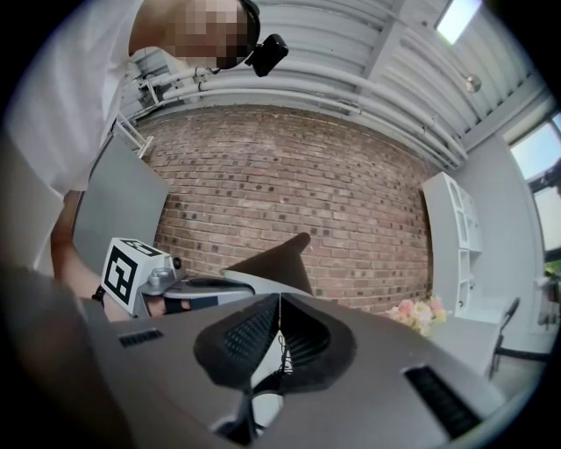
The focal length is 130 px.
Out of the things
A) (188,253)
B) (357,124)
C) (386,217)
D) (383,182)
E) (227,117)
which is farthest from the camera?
(357,124)

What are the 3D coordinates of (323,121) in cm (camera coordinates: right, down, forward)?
(41.7, -98.6, 107.0)

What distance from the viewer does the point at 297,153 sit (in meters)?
0.921

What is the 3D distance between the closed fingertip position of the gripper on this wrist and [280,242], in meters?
0.645

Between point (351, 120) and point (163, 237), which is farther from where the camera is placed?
point (351, 120)

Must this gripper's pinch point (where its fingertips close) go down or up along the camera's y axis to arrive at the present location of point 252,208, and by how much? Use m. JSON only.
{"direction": "up", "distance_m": 0.140}

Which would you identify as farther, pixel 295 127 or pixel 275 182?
pixel 295 127

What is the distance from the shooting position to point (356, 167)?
3.068ft

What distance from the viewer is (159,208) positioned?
25.82 inches

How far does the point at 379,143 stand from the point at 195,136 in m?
1.807

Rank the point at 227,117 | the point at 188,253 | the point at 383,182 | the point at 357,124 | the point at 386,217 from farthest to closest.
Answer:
the point at 357,124, the point at 227,117, the point at 383,182, the point at 386,217, the point at 188,253

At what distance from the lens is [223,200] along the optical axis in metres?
0.786

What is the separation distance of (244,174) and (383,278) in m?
1.174

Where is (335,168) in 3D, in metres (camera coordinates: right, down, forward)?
(0.407, -0.405, 0.912)

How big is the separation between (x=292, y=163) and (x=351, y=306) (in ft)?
3.347

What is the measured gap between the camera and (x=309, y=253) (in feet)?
2.443

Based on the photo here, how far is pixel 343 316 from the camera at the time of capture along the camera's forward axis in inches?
2.57

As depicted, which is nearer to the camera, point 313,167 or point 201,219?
point 201,219

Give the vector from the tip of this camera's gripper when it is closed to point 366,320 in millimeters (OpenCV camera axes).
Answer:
(55, 2, -50)

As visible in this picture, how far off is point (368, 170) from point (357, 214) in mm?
447

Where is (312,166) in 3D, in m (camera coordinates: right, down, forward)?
(0.227, -0.408, 0.899)

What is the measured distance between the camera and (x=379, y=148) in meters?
1.046

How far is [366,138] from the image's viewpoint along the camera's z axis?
1065mm

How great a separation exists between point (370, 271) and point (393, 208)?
1.810ft

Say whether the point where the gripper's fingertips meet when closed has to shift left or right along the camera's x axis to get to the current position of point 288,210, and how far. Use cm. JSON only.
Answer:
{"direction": "right", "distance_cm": 5.4}

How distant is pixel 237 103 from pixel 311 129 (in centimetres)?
84.5

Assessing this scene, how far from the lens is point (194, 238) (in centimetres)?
71.7
